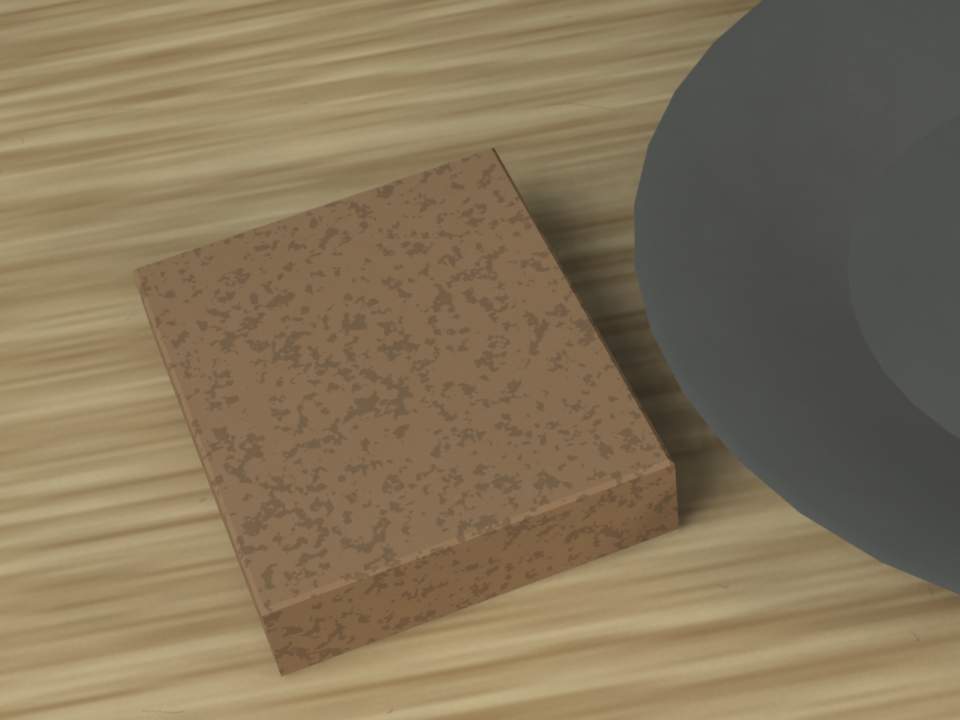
Depth reading at the box @ (402, 408)? Roughly is fine.
39 centimeters

Depth reading at the surface at (601, 564)? Roughly is fine.
39 centimeters

Depth reading at the surface at (431, 595)? Roughly is fine.
38 centimeters

Depth reading at the surface at (505, 219)? Roughly is fine.
42 centimeters

Depth reading at the surface at (248, 407)? Roughly is fine.
40 centimeters

Depth reading at the surface at (115, 176)? Roughly is fine.
47 centimeters

